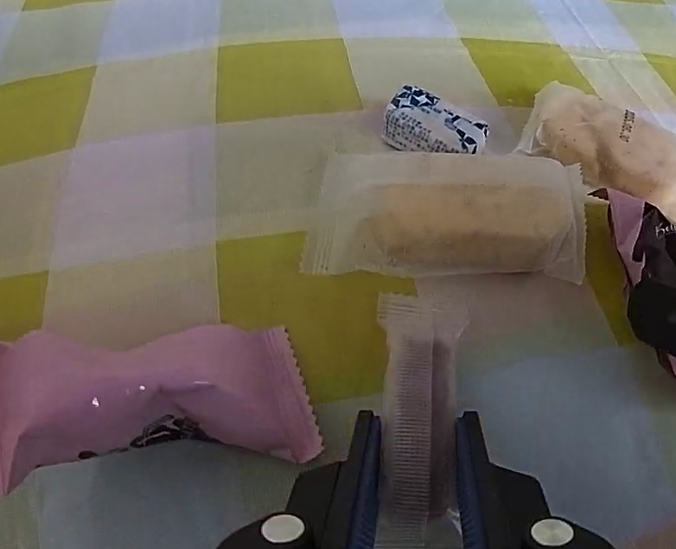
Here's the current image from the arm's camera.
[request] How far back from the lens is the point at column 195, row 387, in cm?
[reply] around 10.8 centimetres
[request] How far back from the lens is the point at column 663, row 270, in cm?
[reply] around 13.5 centimetres
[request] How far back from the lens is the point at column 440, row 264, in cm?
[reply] around 15.0 centimetres
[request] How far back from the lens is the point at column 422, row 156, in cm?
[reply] around 16.1 centimetres
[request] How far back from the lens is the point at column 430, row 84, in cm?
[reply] around 21.1 centimetres
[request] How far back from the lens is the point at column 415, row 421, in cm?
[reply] around 12.0 centimetres
